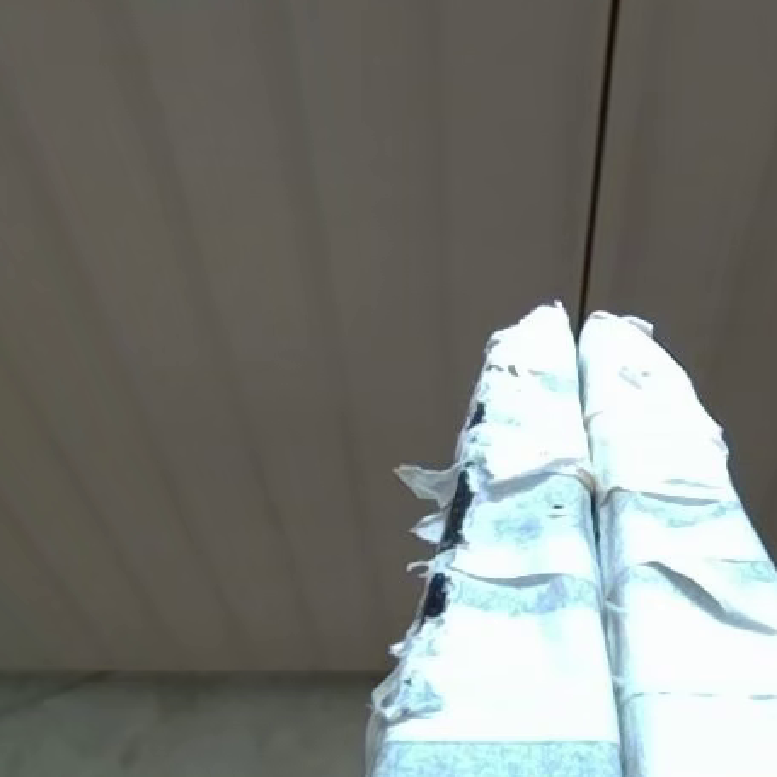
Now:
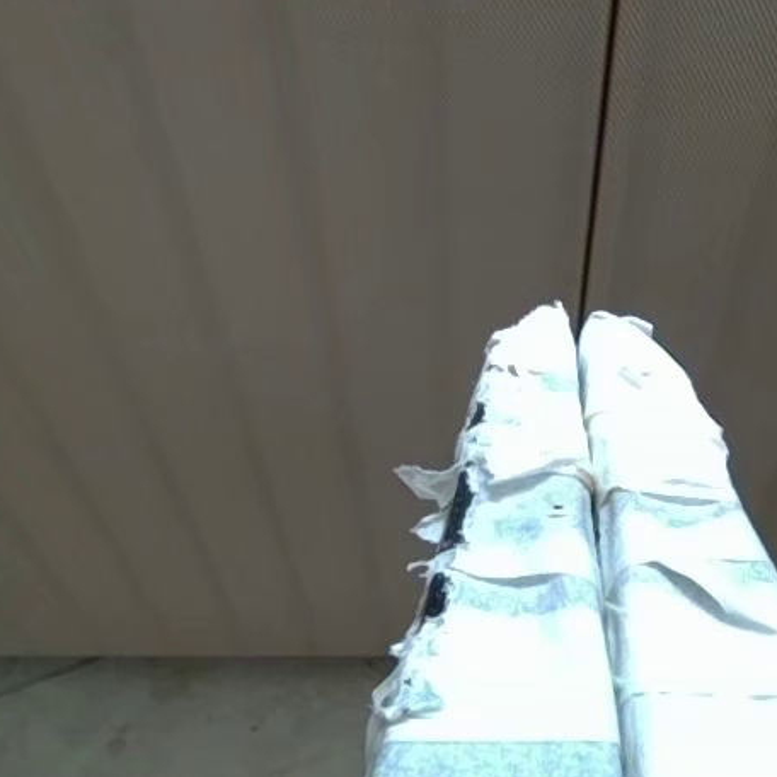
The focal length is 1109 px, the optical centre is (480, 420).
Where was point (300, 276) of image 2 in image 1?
[310, 321]
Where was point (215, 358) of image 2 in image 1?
[228, 395]
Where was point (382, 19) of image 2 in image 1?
[390, 91]
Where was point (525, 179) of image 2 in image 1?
[525, 234]
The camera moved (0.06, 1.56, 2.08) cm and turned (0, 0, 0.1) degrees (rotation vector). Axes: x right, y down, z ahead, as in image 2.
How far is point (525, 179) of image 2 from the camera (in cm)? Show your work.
Match in image 1: (525, 234)
Lens distortion: small
Corrected for the turn = (525, 234) rotated by (0, 0, -0.1) degrees = (525, 234)
Disparity in y = 234 - 179 = 55 px
Pixels from centre = 234 - 420 = -186 px
Depth = (focal length × move down - pixels from centre × move ahead) / disparity = (1109 × 1.56 - (-186) × 2.08) / 55 = (1730.04 - (-386.88)) / 55 = 2116.92 / 55 = 38.5 cm
